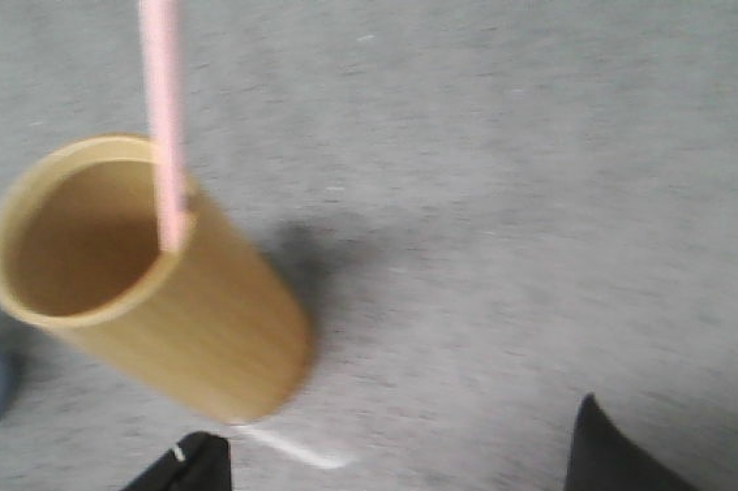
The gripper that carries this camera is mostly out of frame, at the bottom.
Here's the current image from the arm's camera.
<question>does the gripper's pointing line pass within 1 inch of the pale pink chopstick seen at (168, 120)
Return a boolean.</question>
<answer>false</answer>
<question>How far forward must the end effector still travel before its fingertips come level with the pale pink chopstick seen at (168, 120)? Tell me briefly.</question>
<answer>I'd say 3.7 inches.</answer>
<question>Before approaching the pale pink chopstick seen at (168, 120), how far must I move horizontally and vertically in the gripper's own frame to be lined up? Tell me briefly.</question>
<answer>Shift 2.6 inches left and 2.1 inches up.</answer>
